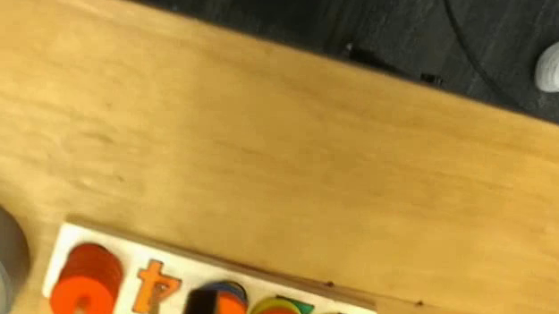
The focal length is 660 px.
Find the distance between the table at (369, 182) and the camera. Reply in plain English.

The camera is 42.8 centimetres from the table at (369, 182).

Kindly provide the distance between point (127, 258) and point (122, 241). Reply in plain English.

Roughly 1.2 centimetres.

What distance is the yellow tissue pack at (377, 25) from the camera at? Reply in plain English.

I don't see a yellow tissue pack.

